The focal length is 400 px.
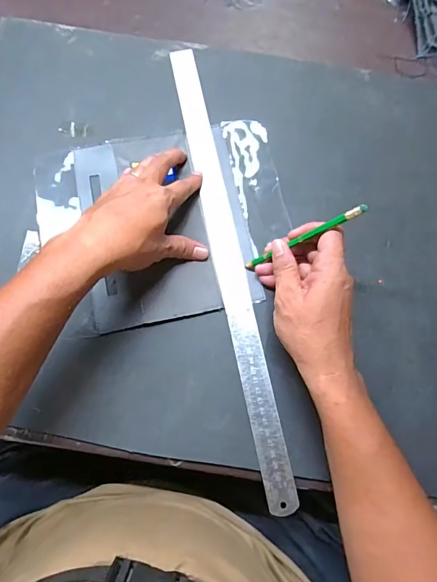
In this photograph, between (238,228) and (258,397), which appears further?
(238,228)

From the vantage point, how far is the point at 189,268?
42.5cm

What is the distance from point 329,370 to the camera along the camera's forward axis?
1.091 feet

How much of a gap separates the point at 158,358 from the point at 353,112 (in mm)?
367

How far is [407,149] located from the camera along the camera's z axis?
0.471m

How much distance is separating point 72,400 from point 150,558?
0.160 m

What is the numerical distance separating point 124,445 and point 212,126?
361 millimetres

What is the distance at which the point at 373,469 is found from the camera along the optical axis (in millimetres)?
315

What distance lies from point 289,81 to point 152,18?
20.2 centimetres

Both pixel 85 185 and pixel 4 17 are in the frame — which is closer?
pixel 85 185

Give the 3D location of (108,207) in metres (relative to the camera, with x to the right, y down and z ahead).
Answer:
(-0.095, -0.072, 0.346)

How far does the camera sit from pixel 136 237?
34.4cm

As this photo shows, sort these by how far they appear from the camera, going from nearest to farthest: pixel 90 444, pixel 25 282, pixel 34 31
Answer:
pixel 25 282 → pixel 90 444 → pixel 34 31

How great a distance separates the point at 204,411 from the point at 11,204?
30.7cm

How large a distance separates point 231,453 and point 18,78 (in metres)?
0.497

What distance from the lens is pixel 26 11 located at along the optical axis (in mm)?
516

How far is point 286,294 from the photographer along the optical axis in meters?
0.353

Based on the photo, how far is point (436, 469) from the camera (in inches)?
14.94

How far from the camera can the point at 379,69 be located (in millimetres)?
505

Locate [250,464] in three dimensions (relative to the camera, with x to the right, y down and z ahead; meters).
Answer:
(0.030, 0.162, 0.373)

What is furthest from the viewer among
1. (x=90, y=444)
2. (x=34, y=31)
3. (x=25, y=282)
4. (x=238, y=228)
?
(x=34, y=31)

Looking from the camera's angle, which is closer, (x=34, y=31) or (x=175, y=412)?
(x=175, y=412)

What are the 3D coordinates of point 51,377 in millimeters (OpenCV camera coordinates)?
(-167, 86, 397)
